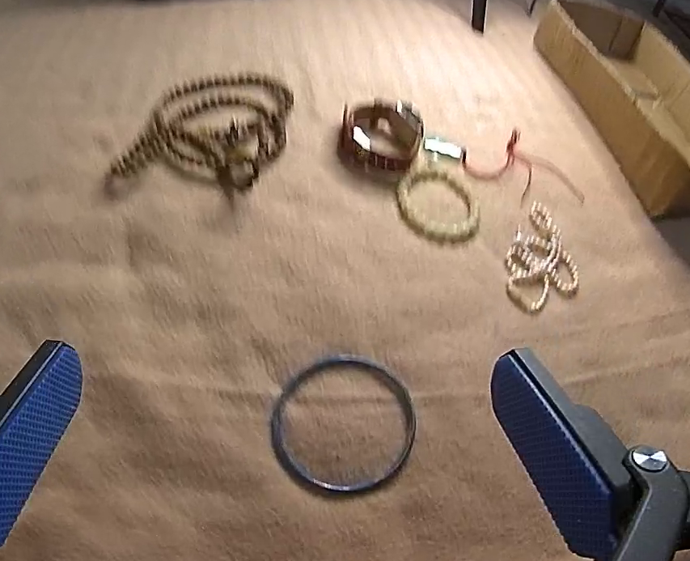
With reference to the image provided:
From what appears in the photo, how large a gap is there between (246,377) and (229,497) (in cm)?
6.2

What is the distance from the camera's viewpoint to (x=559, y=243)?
332 mm

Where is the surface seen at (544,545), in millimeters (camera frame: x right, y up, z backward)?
(108, -142, -224)

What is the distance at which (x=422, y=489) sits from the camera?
231 mm

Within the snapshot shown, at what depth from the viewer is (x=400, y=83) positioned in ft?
1.298

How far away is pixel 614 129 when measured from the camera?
0.388m

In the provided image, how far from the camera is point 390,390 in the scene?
0.256 m

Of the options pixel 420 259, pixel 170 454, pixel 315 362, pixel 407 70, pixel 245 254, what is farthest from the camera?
pixel 407 70

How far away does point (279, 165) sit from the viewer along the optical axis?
0.319m

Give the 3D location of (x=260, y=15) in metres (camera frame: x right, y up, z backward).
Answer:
(-0.075, 0.247, -0.418)

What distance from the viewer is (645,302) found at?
0.321m

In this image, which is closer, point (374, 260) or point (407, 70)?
point (374, 260)

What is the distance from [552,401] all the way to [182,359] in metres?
0.195

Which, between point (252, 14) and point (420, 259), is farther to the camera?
point (252, 14)

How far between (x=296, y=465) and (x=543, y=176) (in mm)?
282

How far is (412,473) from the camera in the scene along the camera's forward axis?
0.235m

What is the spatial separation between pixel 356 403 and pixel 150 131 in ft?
0.728

